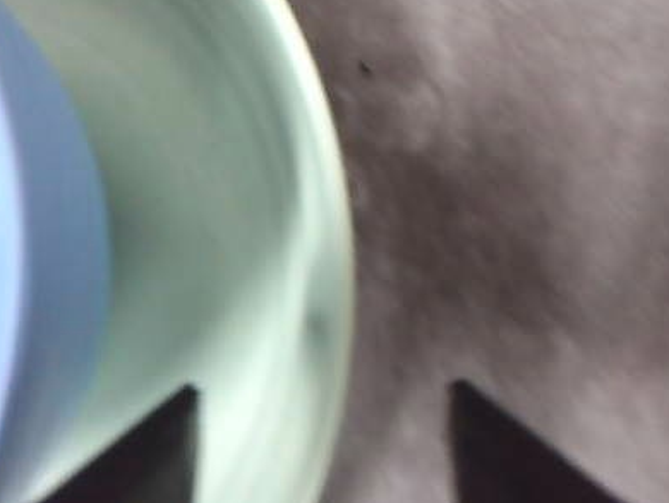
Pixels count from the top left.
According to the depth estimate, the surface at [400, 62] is 151 mm from the camera.
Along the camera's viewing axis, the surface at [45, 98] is 128 mm out.
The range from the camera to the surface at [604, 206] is 139 mm.
